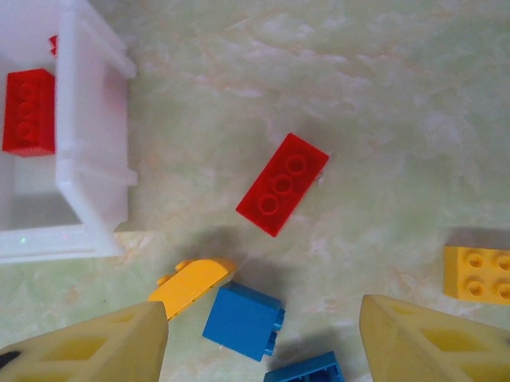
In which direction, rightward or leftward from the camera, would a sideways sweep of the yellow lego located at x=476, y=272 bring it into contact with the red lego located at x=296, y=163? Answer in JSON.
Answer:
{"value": "leftward"}
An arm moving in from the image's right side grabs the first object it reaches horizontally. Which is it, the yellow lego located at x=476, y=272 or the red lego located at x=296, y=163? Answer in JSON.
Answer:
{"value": "the yellow lego"}
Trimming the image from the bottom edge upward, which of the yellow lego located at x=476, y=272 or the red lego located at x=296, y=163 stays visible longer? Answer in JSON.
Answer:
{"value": "the red lego"}
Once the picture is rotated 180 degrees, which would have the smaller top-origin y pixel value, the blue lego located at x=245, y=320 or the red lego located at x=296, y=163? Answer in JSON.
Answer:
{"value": "the blue lego"}
